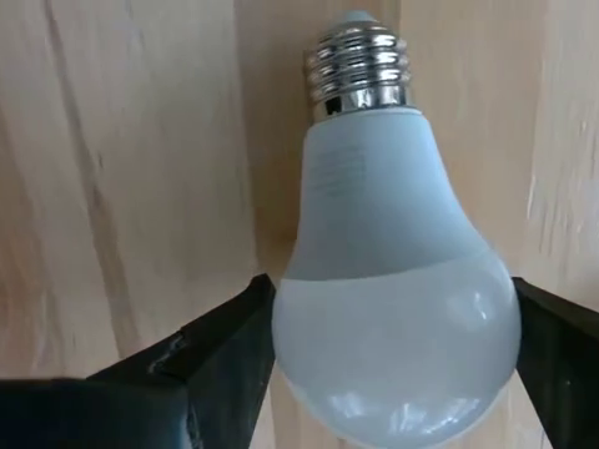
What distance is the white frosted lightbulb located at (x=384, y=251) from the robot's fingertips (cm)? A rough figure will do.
That's about 3 cm.

